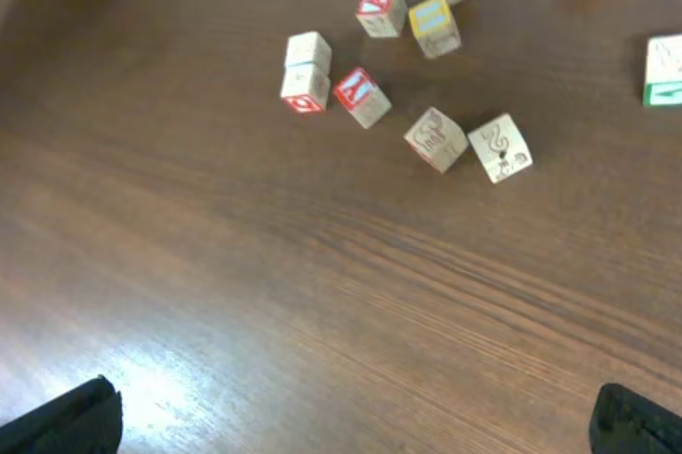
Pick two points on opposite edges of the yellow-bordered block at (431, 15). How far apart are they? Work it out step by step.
Real size ≈ 3.0 cm
Endpoints: (411, 24), (449, 8)
Size in pixels = √((449 − 411)² + (24 − 8)²) = 41 px
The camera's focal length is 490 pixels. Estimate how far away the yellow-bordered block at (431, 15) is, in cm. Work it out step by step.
Distance from the camera = focal length × real size ÷ size in pixels = 490 × 3.0 ÷ 41 = 35.9 cm
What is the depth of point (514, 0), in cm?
38.6
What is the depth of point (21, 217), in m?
0.622
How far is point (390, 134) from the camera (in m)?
0.403
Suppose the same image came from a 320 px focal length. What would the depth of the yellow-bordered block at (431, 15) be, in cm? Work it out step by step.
Distance from the camera = focal length × real size ÷ size in pixels = 320 × 3.0 ÷ 41 = 23.4 cm
